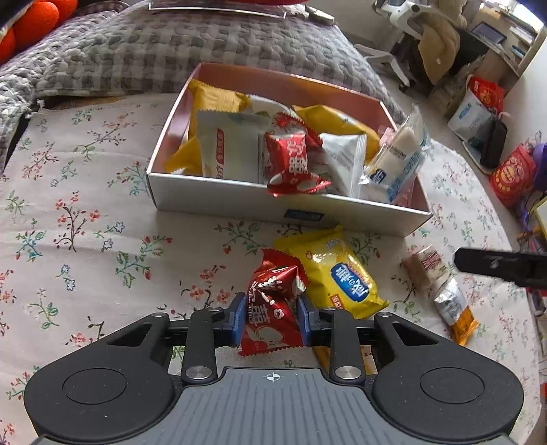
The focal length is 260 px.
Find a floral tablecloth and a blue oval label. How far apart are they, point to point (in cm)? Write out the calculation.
Floral tablecloth: at (85, 219), depth ≈ 17.6 cm
Blue oval label: at (333, 270), depth ≈ 18.3 cm
Gap in the image plane ≈ 21.0 cm
Depth gap = 18.3 − 17.6 = 0.7 cm
Straight-line distance = √(gap in the image plane² + depth gap²) = √(21.0² + 0.7²) = 21.0 cm
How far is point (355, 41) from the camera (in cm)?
166.1
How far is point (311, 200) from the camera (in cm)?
18.9
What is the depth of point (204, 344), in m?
0.074
